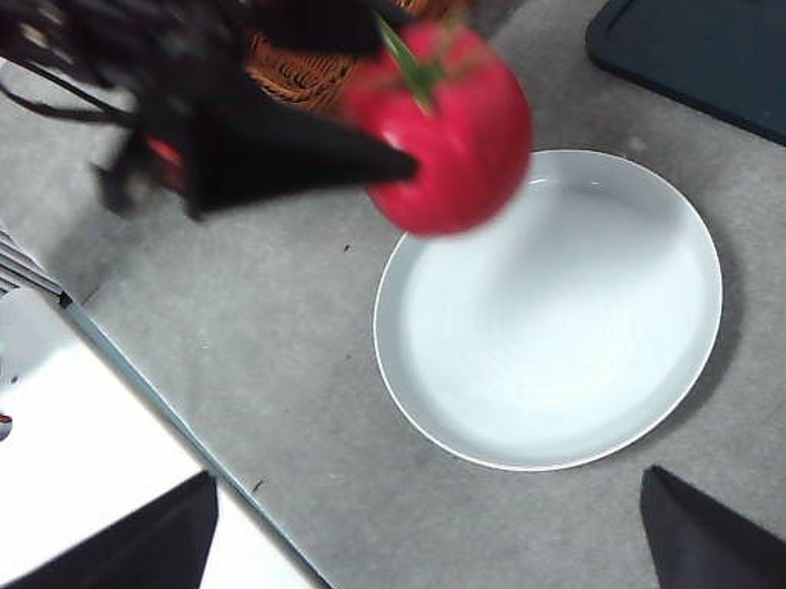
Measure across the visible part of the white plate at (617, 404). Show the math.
Real size ≈ 18.5 cm
Edges: (403, 412), (704, 222)
Size in the image = √((704 - 403)² + (412 - 222)²) = 356 px
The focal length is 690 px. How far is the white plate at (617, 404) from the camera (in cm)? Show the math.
Depth = focal length · real size / size in the image = 690 · 18.5 / 356 = 35.9 cm
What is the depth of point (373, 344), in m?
0.42
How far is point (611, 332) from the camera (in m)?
0.36
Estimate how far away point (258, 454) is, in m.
0.41
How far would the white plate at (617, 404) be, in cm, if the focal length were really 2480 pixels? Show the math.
Depth = focal length · real size / size in the image = 2480 · 18.5 / 356 = 128.9 cm
